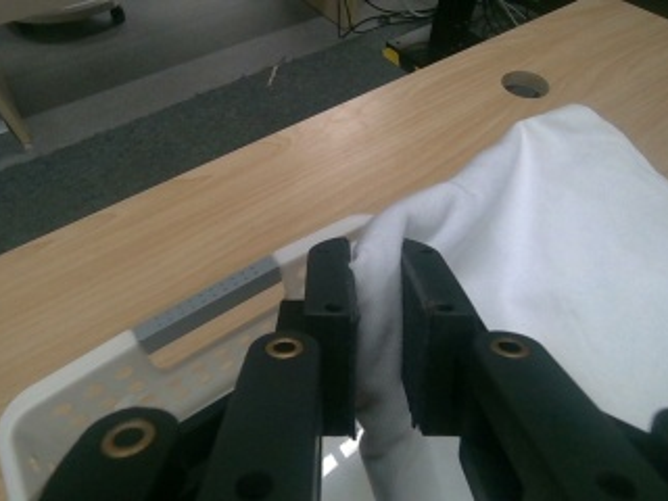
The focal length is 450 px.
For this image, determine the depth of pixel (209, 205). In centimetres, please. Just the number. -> 37.5
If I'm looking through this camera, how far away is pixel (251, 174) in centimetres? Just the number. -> 39.7
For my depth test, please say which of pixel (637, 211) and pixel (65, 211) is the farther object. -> pixel (65, 211)
